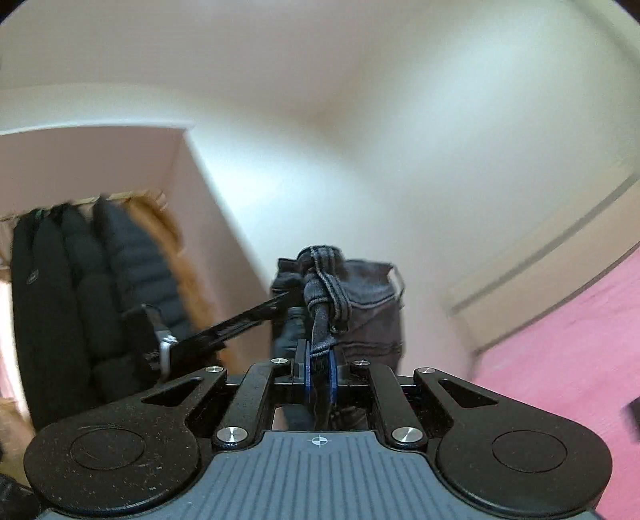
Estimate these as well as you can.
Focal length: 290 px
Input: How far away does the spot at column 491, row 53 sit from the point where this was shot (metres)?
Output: about 1.154 metres
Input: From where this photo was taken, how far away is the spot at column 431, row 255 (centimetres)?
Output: about 169.0 centimetres
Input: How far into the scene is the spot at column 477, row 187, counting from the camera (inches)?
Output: about 56.7 inches
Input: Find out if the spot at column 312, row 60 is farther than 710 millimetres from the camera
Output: yes
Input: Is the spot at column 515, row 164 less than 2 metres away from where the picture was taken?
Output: yes
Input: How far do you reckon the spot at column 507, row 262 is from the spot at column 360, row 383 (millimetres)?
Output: about 1717 millimetres
